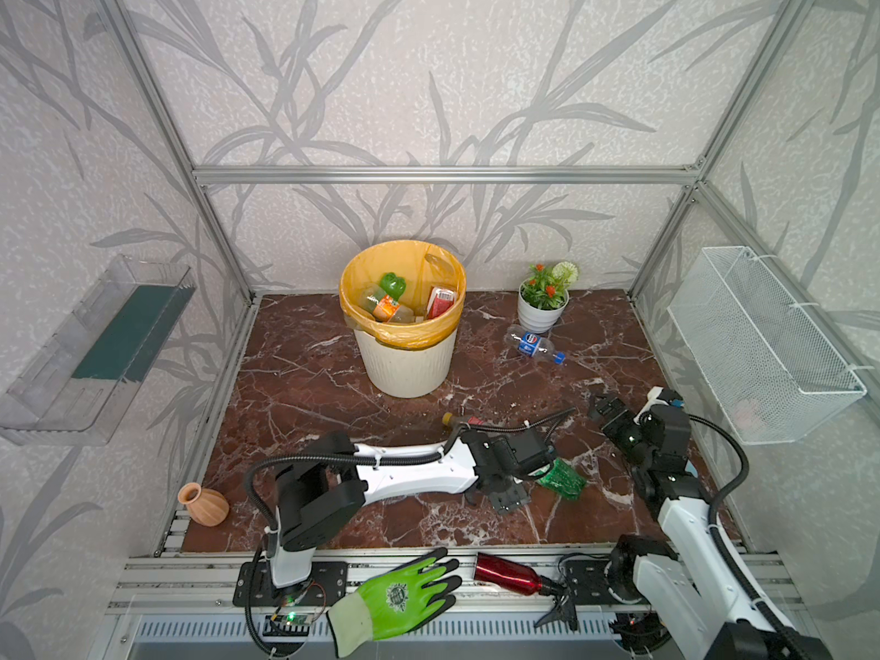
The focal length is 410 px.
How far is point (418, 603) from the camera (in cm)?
71.5
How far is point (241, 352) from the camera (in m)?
1.115
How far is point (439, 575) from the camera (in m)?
0.746
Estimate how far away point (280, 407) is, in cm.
99.3
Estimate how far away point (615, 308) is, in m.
1.200
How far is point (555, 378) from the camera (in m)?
1.047
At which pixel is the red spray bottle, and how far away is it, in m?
(492, 570), 0.728 m
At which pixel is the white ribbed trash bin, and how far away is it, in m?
(395, 372), 0.904 m
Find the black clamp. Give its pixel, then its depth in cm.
(564, 609), 71.0 cm
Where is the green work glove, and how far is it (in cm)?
(414, 589), 73.1 cm
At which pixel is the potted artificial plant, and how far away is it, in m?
(543, 296), 1.036 m
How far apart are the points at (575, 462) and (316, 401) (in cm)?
61.9
